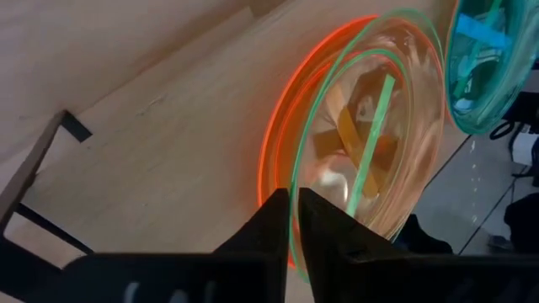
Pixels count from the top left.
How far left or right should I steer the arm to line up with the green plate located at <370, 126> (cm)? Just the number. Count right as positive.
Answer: +5.0
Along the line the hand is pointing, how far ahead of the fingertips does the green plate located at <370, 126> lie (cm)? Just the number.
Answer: 6.7
